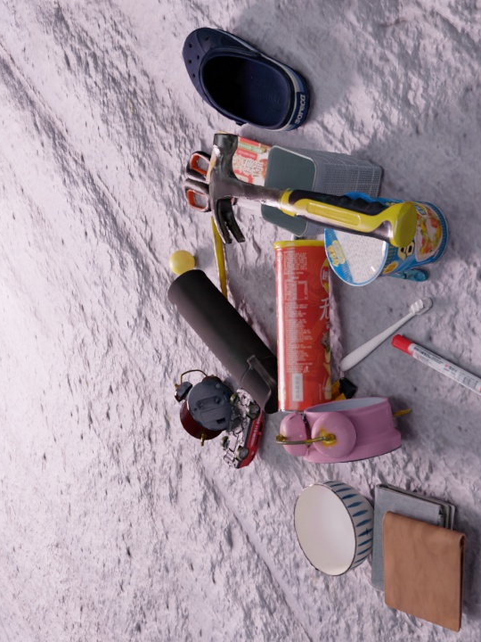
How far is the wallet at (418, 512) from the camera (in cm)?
95.5
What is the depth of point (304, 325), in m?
0.99
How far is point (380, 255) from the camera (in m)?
0.83
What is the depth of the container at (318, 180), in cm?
95.8
